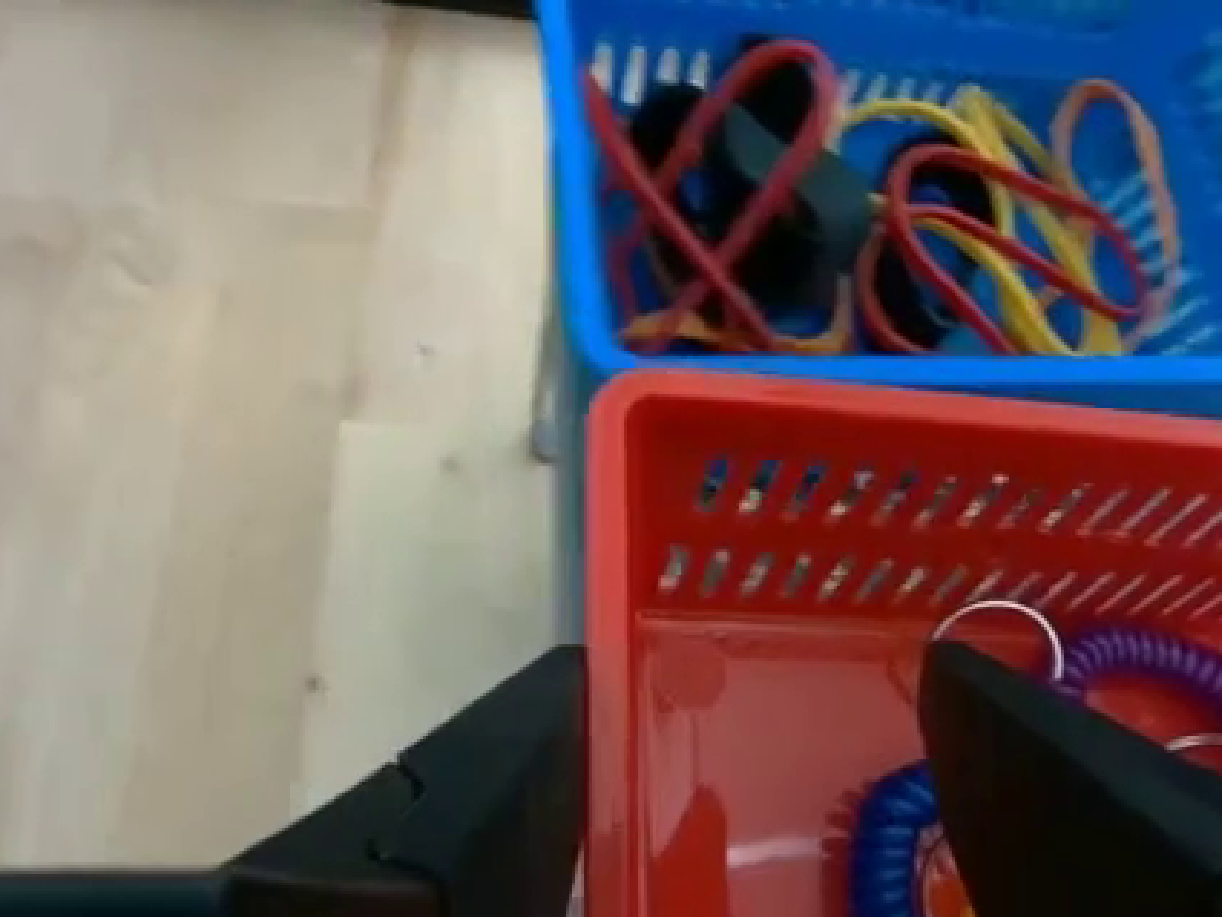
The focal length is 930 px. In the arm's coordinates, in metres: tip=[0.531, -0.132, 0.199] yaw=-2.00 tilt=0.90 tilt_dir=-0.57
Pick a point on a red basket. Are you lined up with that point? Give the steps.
Red basket: at (1036, 547)
Going straight down, the gripper lands at: (670, 790)
Offset right in the picture ≈ 0.055 m
Offset up in the picture ≈ 0.034 m
Picture right, in the arm's axes = (cos(yaw), sin(yaw)) = (cos(-2.00), sin(-2.00)) = (-0.416, -0.909)
Picture up, in the arm's axes = (-sin(yaw), cos(yaw)) = (0.909, -0.416)
Move = offset right × picture right + offset up × picture up = 0.055 × (-0.416, -0.909) + 0.034 × (0.909, -0.416) = (0.008, -0.064) m
Target = tip + move = (0.531, -0.132) + (0.008, -0.064) = (0.539, -0.196) m
Length of the move = √(0.008² + (-0.064)²) = 0.064 m
Lined up (within 0.02 m)? 0.064 ≥ 0.02, so no
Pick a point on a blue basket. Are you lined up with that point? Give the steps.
Blue basket: at (1002, 199)
Going straight down, the gripper lands at: (670, 790)
Offset right in the picture ≈ 0.063 m
Offset up in the picture ≈ 0.115 m
Picture right, in the arm's axes = (cos(yaw), sin(yaw)) = (cos(-2.00), sin(-2.00)) = (-0.416, -0.909)
Picture up, in the arm's axes = (-sin(yaw), cos(yaw)) = (0.909, -0.416)
Move = offset right × picture right + offset up × picture up = 0.063 × (-0.416, -0.909) + 0.115 × (0.909, -0.416) = (0.078, -0.105) m
Target = tip + move = (0.531, -0.132) + (0.078, -0.105) = (0.609, -0.237) m
Length of the move = √(0.078² + (-0.105)²) = 0.131 m
Lined up (within 0.02 m)? 0.131 ≥ 0.02, so no
